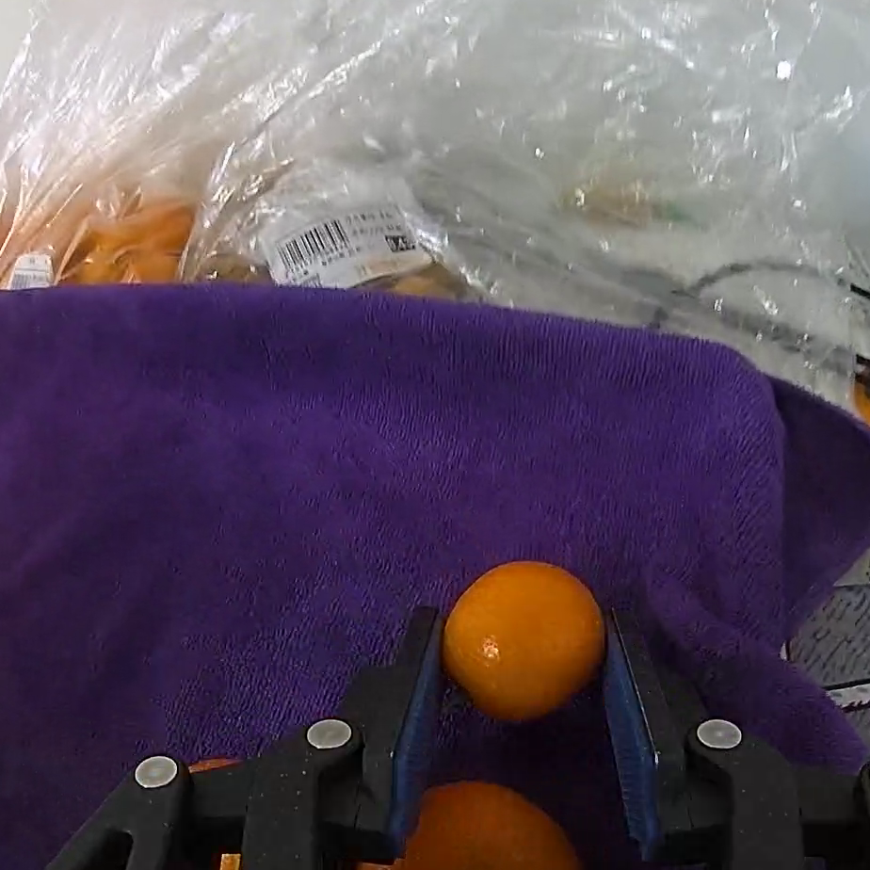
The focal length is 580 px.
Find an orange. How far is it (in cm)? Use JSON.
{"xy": [524, 636], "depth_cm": 10.3}
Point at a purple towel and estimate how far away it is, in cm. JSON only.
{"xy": [180, 505], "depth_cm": 15.0}
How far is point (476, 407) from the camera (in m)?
0.157
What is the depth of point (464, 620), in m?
0.107
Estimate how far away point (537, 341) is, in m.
0.146
